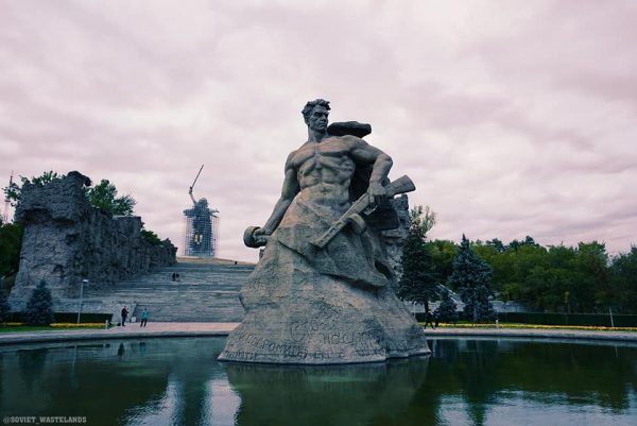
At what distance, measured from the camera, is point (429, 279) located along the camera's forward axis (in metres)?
35.2

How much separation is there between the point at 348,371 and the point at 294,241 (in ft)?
9.88

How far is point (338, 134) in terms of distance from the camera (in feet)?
38.8

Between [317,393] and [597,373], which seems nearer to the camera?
[317,393]

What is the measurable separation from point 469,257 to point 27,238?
34.1 meters

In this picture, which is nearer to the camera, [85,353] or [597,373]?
[597,373]

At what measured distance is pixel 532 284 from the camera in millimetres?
48938

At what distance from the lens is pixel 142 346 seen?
14.6 metres

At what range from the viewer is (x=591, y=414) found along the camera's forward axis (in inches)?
213

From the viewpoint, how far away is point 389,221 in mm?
11328

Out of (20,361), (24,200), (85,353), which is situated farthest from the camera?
(24,200)

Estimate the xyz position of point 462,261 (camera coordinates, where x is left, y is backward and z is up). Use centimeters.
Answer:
(-1100, -3638, -373)

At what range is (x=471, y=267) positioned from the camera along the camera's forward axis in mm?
35781

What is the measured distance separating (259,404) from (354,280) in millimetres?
4530

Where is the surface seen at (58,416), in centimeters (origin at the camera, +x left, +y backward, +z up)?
(283, -519, -222)

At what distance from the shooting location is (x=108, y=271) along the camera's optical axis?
43812mm

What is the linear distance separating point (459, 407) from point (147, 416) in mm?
3676

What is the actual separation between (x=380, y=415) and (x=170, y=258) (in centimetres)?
6511

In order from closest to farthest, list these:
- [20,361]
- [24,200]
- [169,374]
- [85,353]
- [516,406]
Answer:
[516,406], [169,374], [20,361], [85,353], [24,200]

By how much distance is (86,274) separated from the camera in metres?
38.5

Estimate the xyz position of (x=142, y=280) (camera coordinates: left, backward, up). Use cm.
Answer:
(1776, -4809, -687)

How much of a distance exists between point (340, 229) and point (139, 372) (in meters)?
4.73

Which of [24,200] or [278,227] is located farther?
[24,200]
